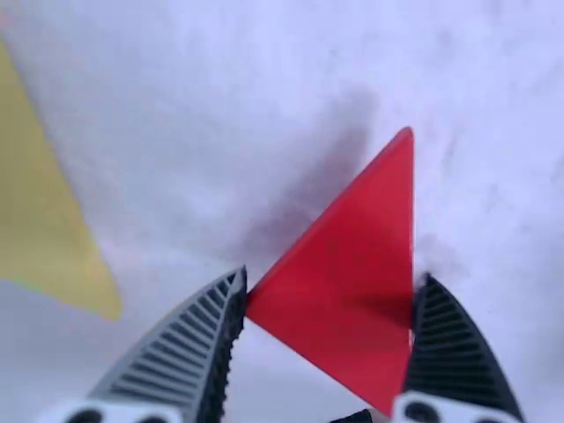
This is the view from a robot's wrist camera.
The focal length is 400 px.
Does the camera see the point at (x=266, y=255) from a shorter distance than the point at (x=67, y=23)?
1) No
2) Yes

1

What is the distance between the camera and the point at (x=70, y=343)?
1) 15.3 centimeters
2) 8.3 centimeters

1

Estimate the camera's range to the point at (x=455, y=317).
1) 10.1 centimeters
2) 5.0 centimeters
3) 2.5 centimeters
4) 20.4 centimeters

1

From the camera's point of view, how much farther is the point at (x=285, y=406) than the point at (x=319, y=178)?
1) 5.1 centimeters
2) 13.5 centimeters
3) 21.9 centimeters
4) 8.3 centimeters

4

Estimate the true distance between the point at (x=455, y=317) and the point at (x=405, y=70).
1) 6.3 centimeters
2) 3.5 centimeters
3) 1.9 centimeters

1

